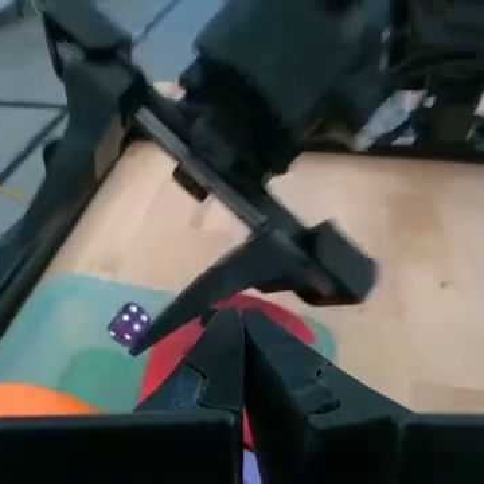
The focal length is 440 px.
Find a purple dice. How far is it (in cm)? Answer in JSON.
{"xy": [125, 328], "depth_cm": 18.4}
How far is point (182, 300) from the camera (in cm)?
18.4
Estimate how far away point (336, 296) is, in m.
0.189
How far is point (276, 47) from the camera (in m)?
0.137
